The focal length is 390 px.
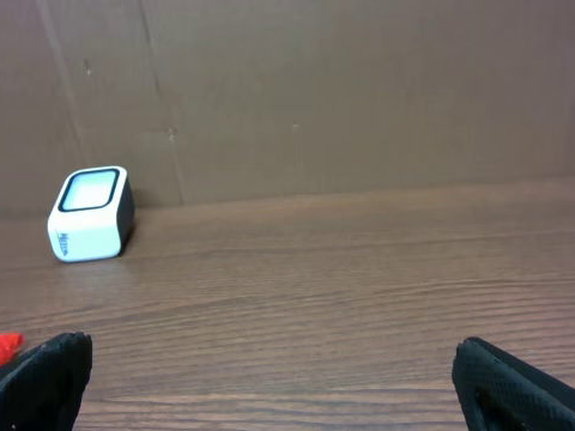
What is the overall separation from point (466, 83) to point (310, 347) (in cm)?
45.8

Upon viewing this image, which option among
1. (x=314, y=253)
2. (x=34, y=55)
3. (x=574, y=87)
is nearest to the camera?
(x=314, y=253)

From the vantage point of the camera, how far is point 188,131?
59.6cm

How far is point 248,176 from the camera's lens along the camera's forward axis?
0.63 metres

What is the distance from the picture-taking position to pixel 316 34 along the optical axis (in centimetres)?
54.0

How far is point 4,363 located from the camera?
12.85 inches

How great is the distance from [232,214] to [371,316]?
0.30 m

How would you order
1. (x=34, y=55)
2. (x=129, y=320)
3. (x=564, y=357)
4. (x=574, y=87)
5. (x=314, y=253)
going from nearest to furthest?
1. (x=564, y=357)
2. (x=129, y=320)
3. (x=314, y=253)
4. (x=34, y=55)
5. (x=574, y=87)

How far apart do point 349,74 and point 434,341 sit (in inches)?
15.30

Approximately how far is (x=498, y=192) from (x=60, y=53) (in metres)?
0.68

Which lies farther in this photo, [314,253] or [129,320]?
[314,253]

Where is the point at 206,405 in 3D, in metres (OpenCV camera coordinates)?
(-0.062, 0.144, 0.292)

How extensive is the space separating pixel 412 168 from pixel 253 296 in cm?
36.4

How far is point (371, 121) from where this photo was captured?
59.8 cm

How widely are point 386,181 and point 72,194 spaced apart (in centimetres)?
47.2

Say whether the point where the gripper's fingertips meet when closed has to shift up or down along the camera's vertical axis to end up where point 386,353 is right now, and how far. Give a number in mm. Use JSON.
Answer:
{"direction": "down", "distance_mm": 81}

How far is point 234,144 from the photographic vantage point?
607mm

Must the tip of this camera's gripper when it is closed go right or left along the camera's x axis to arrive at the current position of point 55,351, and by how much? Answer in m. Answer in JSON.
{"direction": "left", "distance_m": 0.045}

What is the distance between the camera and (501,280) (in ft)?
1.33

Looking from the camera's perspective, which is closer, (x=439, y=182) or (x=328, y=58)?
(x=328, y=58)

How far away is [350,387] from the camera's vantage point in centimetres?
29.9

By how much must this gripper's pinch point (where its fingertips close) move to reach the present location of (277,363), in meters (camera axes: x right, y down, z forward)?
(-0.005, 0.090, 0.231)

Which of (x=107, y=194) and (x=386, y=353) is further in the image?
(x=107, y=194)

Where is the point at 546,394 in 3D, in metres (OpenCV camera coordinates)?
(0.043, 0.030, 0.066)

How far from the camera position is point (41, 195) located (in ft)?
2.10

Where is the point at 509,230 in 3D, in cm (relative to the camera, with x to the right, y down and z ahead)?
(27.8, 1.9, 49.7)

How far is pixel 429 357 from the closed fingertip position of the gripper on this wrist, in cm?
26.9
